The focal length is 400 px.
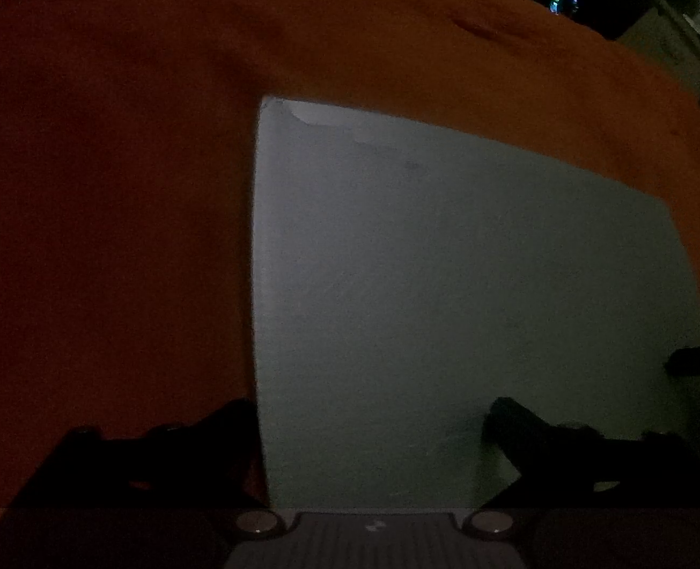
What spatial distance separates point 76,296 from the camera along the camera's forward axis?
0.168 metres

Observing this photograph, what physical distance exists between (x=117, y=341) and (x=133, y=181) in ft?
0.305

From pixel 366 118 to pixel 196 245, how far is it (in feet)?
0.365

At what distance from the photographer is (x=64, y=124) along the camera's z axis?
199mm

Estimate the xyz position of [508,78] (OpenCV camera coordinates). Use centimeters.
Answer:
(16.1, -21.8, 35.0)

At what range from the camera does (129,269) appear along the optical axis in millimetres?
181

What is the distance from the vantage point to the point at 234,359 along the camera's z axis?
180mm

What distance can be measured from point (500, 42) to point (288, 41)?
0.866ft

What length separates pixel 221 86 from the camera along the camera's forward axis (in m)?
0.243

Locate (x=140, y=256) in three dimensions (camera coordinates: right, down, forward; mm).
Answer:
(-109, -15, 185)

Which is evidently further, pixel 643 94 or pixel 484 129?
pixel 643 94

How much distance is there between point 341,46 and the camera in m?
0.293

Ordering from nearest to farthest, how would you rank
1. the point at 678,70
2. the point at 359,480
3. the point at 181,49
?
1. the point at 359,480
2. the point at 181,49
3. the point at 678,70

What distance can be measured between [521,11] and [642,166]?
287mm

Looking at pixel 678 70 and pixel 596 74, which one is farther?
pixel 678 70

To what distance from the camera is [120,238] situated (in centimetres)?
18.5

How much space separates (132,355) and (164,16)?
0.290 m

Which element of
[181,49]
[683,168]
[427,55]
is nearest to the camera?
[181,49]

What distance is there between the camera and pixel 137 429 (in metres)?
0.154

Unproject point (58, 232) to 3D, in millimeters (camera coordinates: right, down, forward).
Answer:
(-163, -31, 176)

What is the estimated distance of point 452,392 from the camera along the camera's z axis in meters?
0.143

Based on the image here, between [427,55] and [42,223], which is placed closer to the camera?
[42,223]

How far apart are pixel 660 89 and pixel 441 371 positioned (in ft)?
2.717
